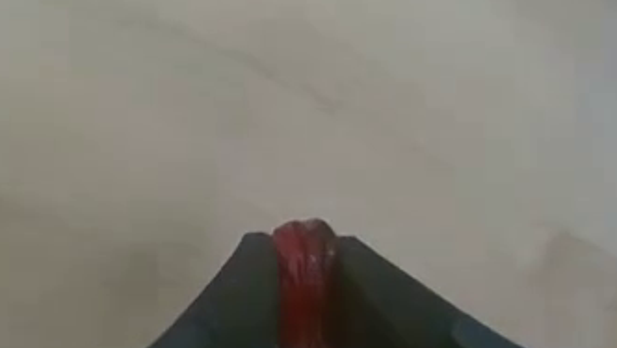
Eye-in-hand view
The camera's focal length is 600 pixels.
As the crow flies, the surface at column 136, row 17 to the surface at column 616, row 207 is 18 cm.
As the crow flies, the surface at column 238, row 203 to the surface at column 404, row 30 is 7 cm.
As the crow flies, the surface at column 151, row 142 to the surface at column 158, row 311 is 4 cm.
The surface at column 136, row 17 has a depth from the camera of 13 cm.
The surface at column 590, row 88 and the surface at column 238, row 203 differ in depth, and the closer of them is the surface at column 238, row 203.
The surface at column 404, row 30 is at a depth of 17 cm.
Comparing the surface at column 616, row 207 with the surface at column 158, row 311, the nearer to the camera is the surface at column 158, row 311.
